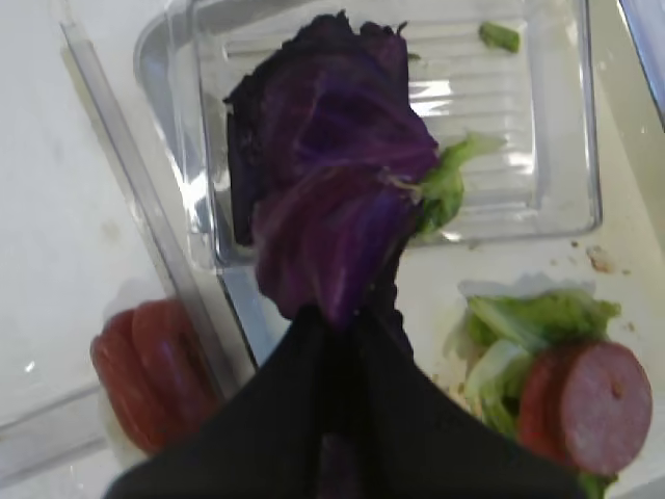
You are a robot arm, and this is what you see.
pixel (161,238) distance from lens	28.6 cm
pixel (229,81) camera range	28.3 cm
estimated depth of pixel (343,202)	11.6 cm
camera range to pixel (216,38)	28.1 cm
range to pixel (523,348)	26.5 cm
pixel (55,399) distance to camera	28.6 cm
